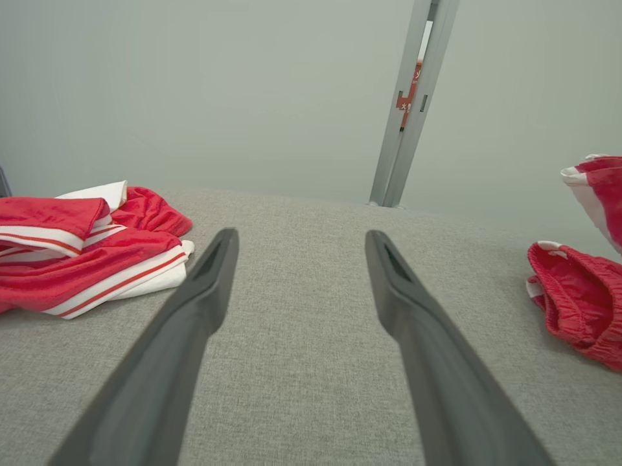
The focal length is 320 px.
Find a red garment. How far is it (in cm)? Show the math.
Pixel: (37, 254)
Endpoints: (42, 198), (57, 315)
Apparent size = sqrt((57 - 42)^2 + (315 - 198)^2) = 118 px
Physical size ≈ 9.3 cm
Distance from the camera = focal length * physical size / apparent size = 320 * 9.3 / 118 = 25.2 cm
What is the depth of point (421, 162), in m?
0.72
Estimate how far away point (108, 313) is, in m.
0.25
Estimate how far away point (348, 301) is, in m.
0.28
